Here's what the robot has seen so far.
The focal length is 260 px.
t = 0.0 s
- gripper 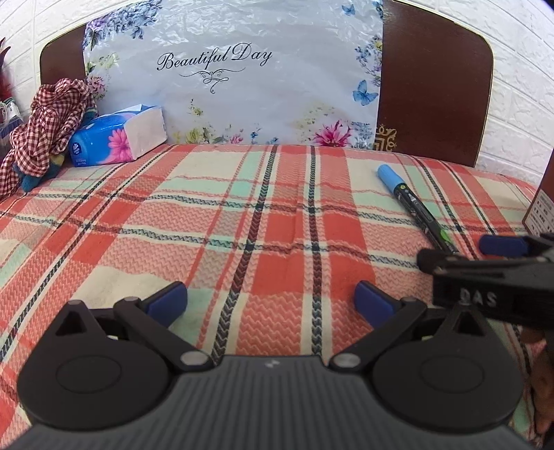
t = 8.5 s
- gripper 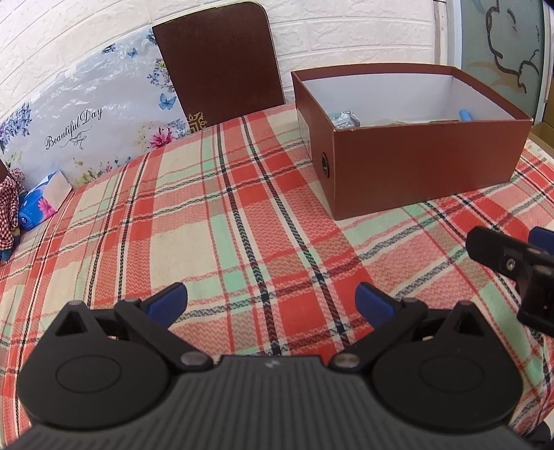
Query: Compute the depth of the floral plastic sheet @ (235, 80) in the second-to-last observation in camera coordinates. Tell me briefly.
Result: About 31.9 cm from the camera.
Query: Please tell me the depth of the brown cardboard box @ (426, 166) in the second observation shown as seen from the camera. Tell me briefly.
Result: Approximately 21.7 cm.
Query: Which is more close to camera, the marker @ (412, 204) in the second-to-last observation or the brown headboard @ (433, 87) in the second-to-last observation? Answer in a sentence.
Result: That's the marker.
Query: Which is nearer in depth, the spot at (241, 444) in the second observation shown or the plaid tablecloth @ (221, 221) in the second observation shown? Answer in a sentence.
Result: The closer one is the spot at (241, 444) in the second observation shown.
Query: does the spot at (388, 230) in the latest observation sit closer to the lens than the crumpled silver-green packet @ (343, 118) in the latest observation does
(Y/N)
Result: Y
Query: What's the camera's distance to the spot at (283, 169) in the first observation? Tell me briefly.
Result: Looks like 27.5 cm.
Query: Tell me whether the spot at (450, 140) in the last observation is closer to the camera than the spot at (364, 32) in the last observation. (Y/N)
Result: Y
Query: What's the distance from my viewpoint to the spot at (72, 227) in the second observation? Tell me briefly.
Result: About 35.2 cm from the camera.
